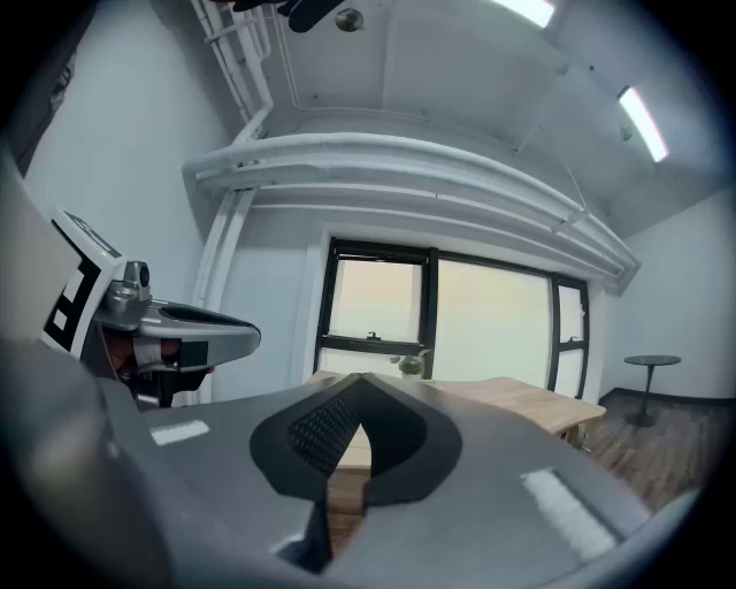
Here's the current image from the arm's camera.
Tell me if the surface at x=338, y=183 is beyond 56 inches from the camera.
No.
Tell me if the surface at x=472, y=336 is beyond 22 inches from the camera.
Yes.
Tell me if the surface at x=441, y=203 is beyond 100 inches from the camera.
No.
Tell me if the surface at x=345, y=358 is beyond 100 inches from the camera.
No.
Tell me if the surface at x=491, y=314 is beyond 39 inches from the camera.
Yes.
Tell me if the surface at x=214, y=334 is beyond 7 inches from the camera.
No.
